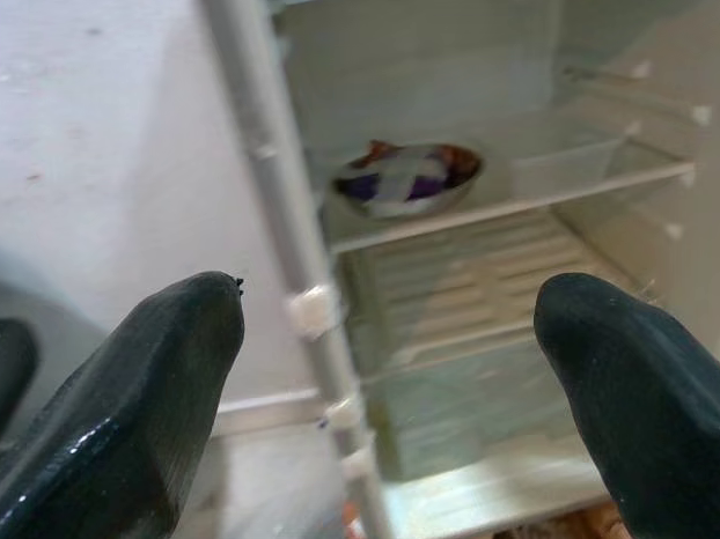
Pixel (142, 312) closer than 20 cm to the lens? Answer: yep
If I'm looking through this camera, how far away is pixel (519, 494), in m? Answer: 0.636 m
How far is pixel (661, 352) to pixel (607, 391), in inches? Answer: 0.5 in
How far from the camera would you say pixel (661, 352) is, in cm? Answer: 6.6 cm
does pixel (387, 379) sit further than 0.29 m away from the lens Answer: yep
